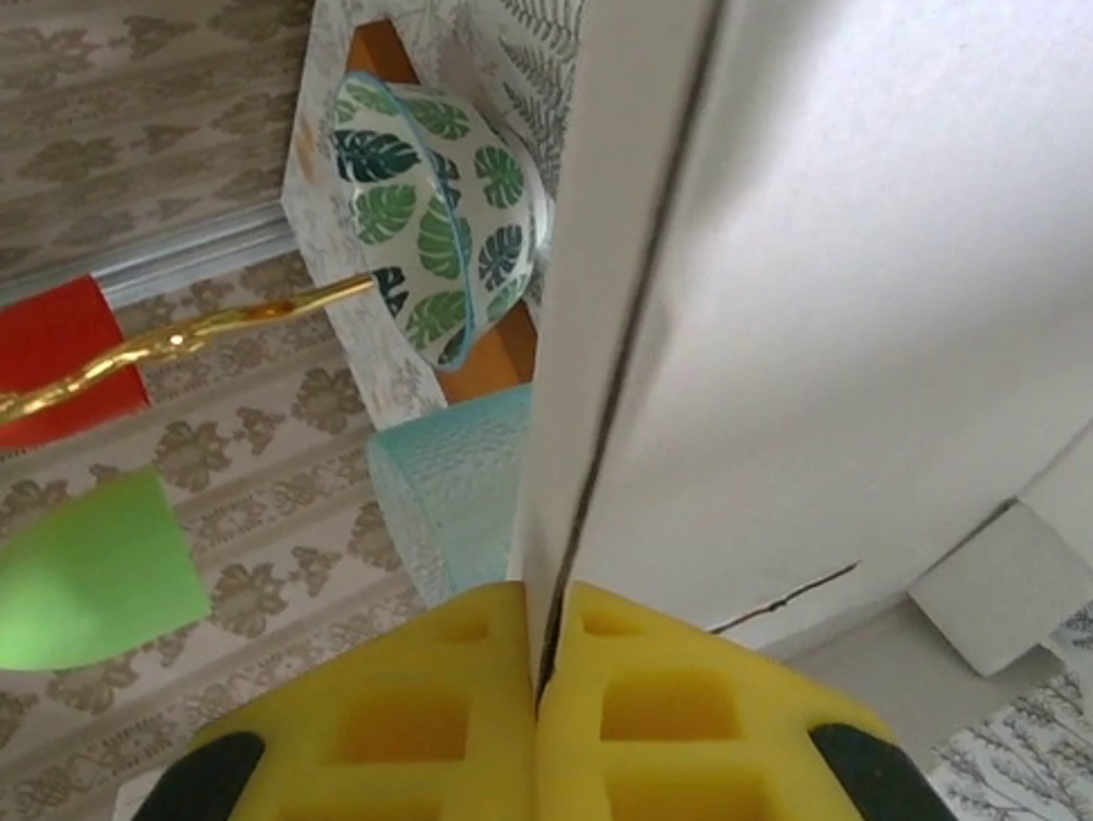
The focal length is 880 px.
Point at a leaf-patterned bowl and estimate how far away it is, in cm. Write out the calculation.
Pixel: (450, 201)
Endpoints: (405, 86), (491, 325)
Size in the image = √((491 - 405)² + (325 - 86)²) = 254 px
True size ≈ 9.2 cm
Depth = focal length × true size / size in the image = 880 × 9.2 / 254 = 31.9 cm
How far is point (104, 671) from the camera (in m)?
0.745
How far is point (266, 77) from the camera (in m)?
0.629
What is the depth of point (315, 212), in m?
0.710
